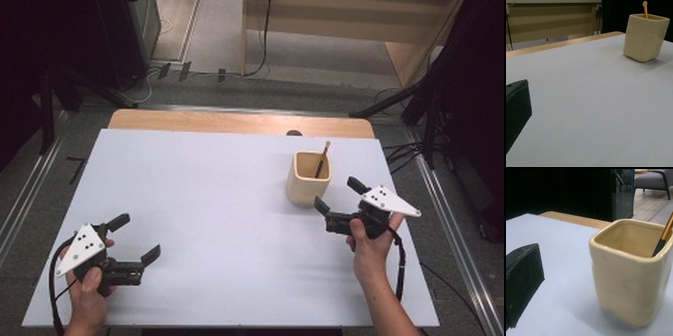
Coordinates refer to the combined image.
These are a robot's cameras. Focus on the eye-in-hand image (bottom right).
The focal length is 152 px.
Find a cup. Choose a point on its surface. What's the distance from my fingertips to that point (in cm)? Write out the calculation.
Where the fingertips would meet: pixel (618, 261), depth ≈ 11.2 cm
Cup: pixel (630, 280), depth ≈ 15.0 cm
Ahead = object depth - fingertip depth = 15.0 - 11.2 = 3.8 cm
Right of the fingertips ≈ 1.5 cm
Down from the fingertips ≈ 2.2 cm
Total distance = √(ahead² + right² + down²) = √(3.8² + 1.5² + 2.2²) = 4.6 cm
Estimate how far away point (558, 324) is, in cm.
20.6
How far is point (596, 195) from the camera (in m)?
1.41
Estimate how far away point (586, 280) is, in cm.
27.6
